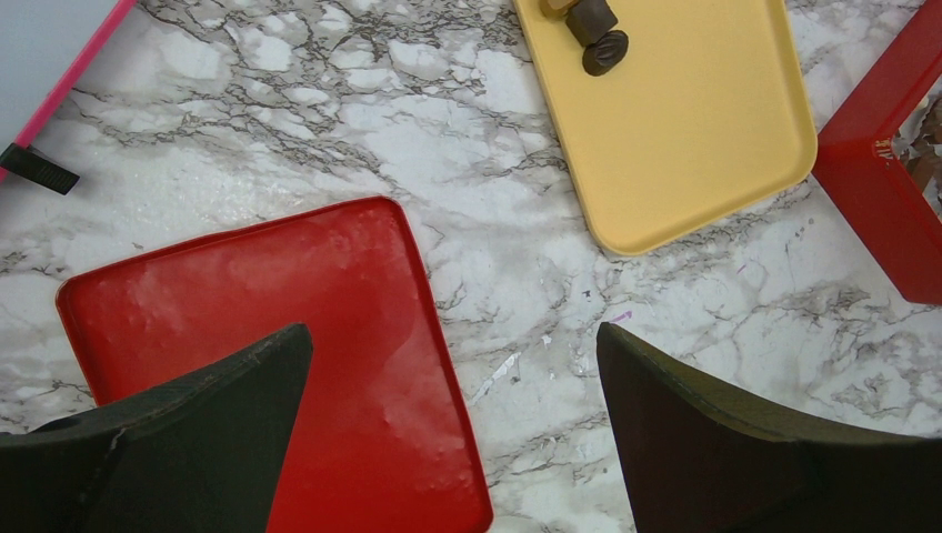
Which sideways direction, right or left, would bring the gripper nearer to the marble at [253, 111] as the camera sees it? left
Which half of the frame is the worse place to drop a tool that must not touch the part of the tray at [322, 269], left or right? left
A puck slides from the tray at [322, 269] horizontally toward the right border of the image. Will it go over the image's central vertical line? yes
